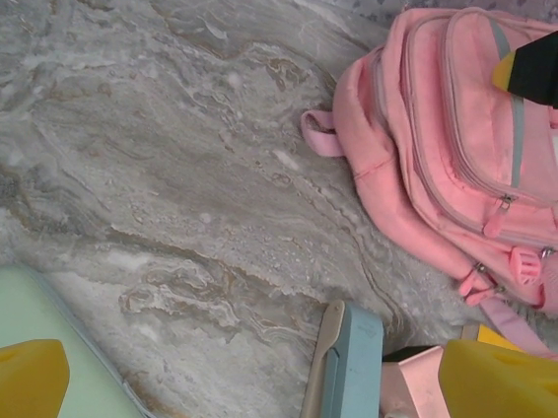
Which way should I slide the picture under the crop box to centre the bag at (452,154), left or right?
Left.
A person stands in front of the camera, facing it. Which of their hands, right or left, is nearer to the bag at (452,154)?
Left.
